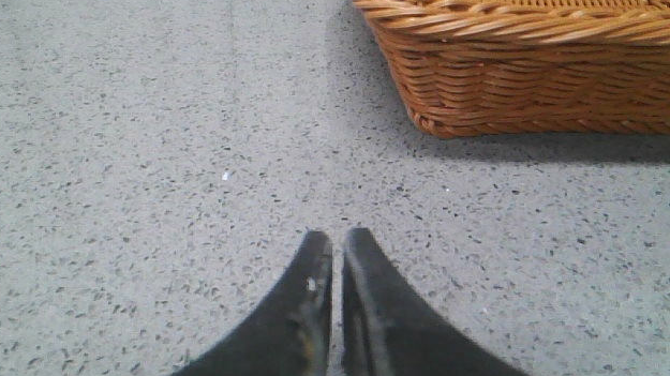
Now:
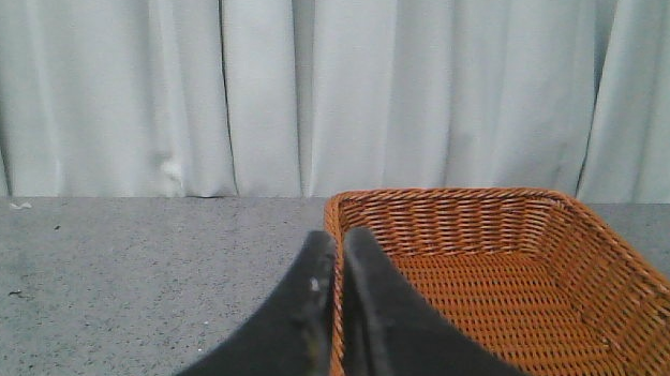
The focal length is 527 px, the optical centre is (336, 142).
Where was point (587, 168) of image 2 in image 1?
out of view
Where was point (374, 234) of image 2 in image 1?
out of view
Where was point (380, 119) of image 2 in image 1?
out of view
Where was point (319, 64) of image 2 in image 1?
out of view
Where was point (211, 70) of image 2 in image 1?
out of view
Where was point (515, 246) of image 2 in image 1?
out of view
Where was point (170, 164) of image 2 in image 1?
out of view
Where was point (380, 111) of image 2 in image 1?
out of view
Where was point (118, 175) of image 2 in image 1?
out of view
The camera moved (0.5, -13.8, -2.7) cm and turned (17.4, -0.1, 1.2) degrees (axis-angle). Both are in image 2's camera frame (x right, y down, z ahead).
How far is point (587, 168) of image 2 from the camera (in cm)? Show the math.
In image 1: out of view, so can't triangulate
Depth by eye ~ 65.5 cm
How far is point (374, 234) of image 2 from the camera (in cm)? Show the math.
In image 1: out of view, so can't triangulate
Depth by eye ~ 51.9 cm
